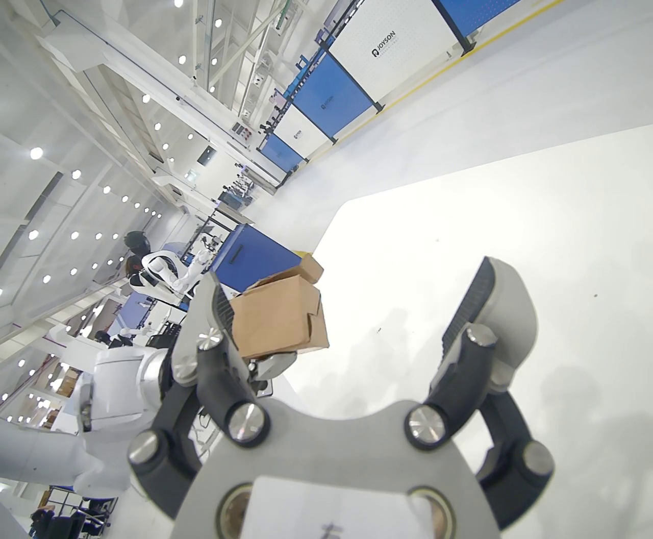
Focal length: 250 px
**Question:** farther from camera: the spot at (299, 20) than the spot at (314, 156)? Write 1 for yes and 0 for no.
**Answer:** 0

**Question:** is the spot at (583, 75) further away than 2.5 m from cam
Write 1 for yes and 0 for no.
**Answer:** 0

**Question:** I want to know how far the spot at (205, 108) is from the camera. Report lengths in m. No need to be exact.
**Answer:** 4.6 m

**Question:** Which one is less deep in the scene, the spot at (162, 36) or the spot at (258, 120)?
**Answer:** The spot at (162, 36)

